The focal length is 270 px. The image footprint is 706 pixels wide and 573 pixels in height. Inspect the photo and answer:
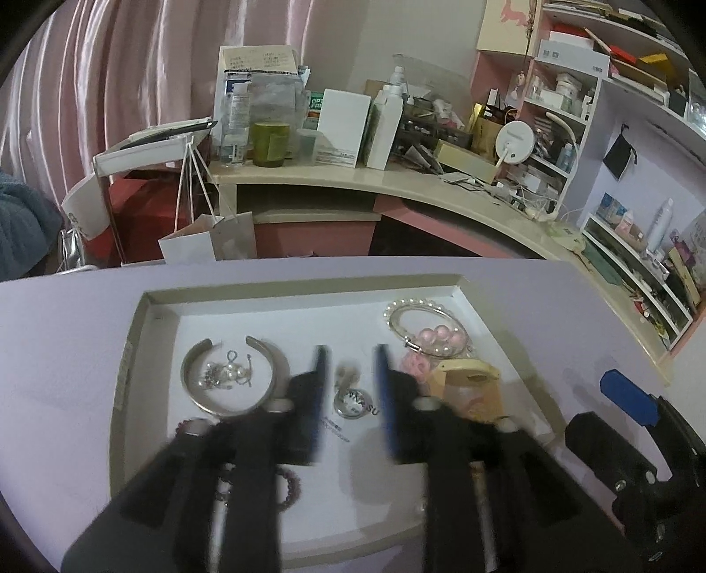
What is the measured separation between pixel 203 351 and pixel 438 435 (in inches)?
6.71

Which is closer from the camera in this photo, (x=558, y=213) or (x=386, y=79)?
(x=558, y=213)

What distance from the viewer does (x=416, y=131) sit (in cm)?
77.7

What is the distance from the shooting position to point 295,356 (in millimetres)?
189

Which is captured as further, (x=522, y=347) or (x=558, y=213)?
(x=558, y=213)

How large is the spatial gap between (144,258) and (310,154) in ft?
1.470

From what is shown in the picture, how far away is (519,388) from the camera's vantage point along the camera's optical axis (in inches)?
7.47

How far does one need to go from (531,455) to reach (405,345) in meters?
0.154

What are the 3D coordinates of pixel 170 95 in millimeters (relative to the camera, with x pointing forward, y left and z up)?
(491, 518, 550)

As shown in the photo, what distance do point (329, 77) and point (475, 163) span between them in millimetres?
561

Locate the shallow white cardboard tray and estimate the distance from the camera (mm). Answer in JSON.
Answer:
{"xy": [131, 352], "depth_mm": 133}

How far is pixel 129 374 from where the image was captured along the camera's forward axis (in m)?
0.124

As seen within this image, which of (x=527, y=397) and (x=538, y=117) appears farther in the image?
(x=538, y=117)

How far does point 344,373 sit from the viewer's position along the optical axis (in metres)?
0.186

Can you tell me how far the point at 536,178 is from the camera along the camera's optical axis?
2.432 ft

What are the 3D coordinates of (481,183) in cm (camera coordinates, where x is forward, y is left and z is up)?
(76.6, -42.1, 34.2)

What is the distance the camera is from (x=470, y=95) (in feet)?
2.748

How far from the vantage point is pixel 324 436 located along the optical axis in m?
0.148
